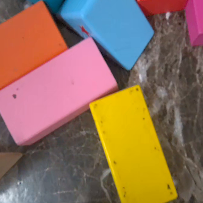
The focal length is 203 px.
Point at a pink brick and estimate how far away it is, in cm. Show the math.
Pixel: (54, 91)
Opposite edges: (5, 123), (106, 62)
Span in the image = √((106 - 5)² + (123 - 62)²) = 118 px
Physical span ≈ 6.0 cm
Distance from the camera = focal length · physical span / span in the image = 203 · 6.0 / 118 = 10.3 cm
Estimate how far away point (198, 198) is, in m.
0.118
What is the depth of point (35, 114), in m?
0.105
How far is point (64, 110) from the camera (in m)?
0.106
